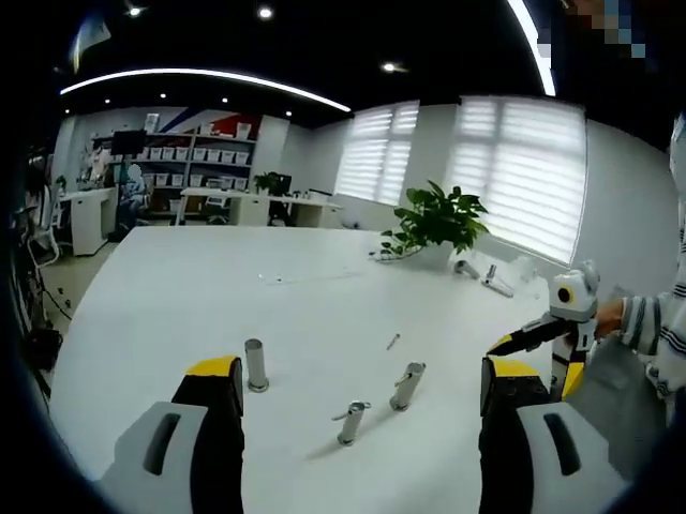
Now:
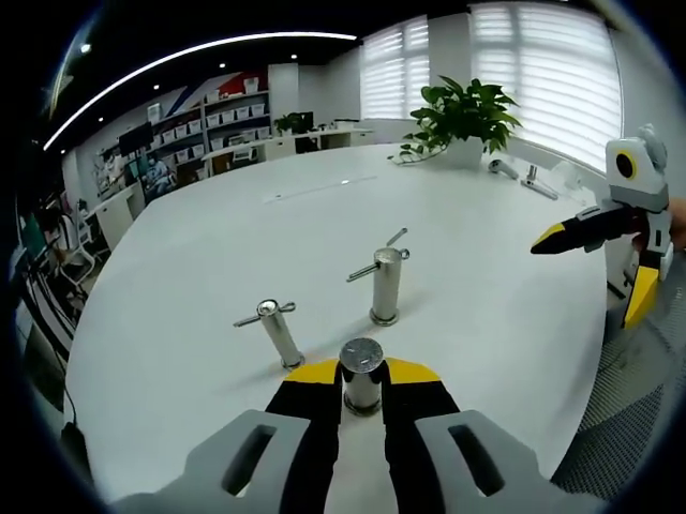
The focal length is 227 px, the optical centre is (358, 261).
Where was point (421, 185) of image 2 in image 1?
[401, 288]
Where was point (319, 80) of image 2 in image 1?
[305, 145]
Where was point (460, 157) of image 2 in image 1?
[431, 258]
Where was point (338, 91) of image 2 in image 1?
[318, 160]
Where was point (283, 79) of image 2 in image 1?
[272, 134]
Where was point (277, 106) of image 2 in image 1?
[259, 160]
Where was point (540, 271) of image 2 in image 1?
hidden
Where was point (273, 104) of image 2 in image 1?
[257, 157]
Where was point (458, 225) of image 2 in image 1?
[435, 330]
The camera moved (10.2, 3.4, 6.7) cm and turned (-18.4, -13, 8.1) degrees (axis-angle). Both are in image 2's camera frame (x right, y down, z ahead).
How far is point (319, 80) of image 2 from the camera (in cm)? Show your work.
In image 1: (305, 145)
Lens distortion: too large to triangulate
Depth ~ 411.8 cm
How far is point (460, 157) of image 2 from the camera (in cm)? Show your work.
In image 1: (431, 258)
Lens distortion: too large to triangulate
Depth ~ 68.7 cm
